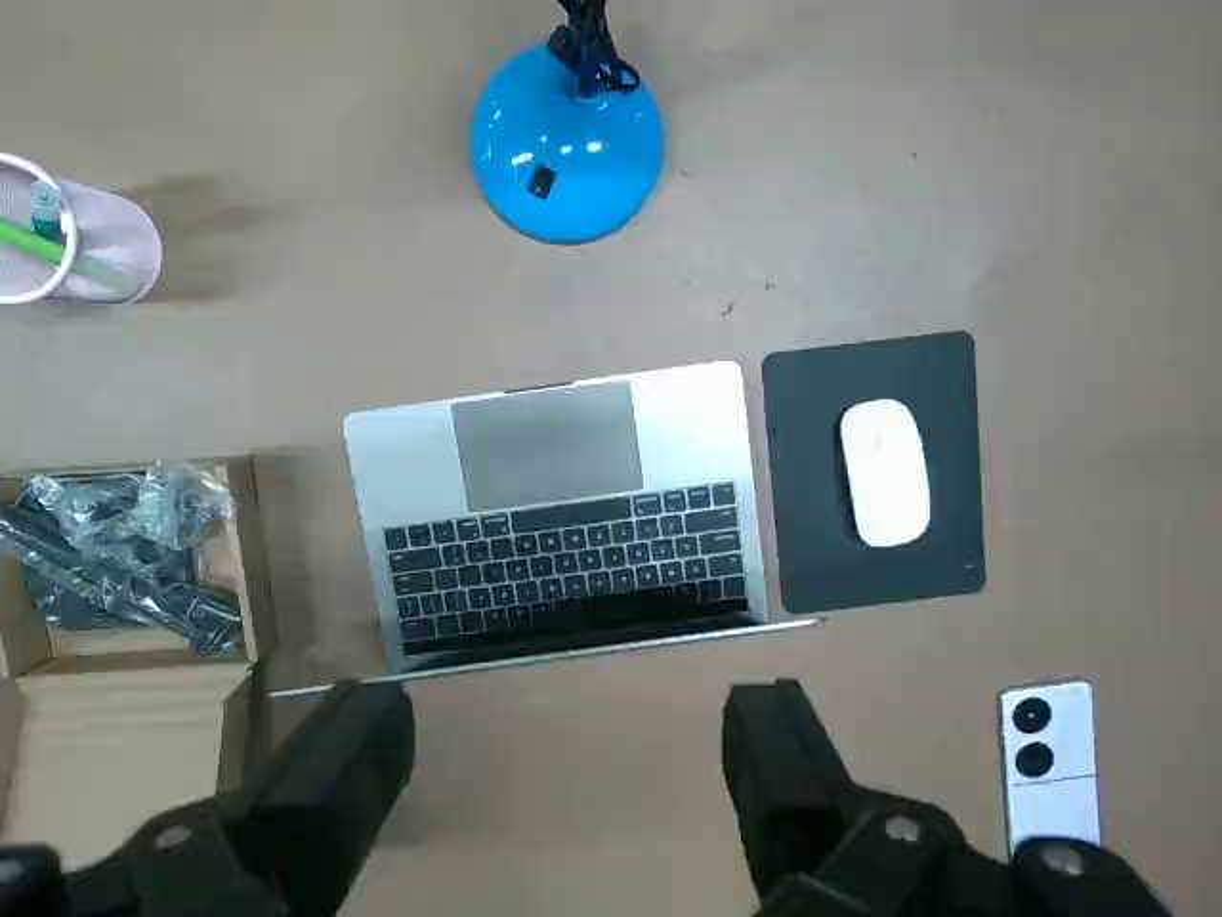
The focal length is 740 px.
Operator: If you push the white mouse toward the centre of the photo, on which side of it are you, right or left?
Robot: Right.
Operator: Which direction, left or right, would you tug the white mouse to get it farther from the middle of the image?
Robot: Right.
